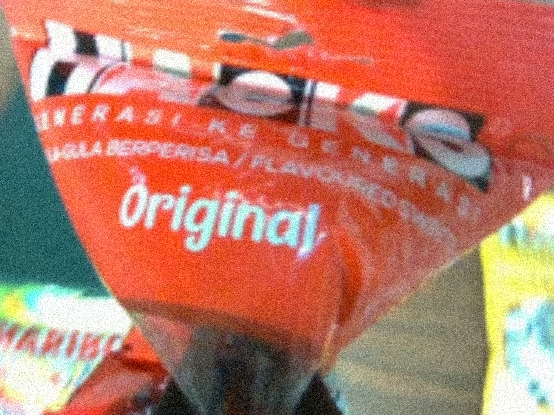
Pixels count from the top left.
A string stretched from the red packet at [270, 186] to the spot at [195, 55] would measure 2 in.
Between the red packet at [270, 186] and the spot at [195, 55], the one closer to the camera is the red packet at [270, 186].
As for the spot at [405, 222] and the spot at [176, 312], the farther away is the spot at [405, 222].
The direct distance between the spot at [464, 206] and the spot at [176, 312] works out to 3 in.
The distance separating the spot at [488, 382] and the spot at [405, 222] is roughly 10 in.
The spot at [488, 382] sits 12 in from the camera.
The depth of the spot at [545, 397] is 12 in.
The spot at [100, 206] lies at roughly 4 in from the camera.
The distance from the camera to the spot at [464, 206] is 5 in.
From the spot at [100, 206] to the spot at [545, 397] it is 12 in.
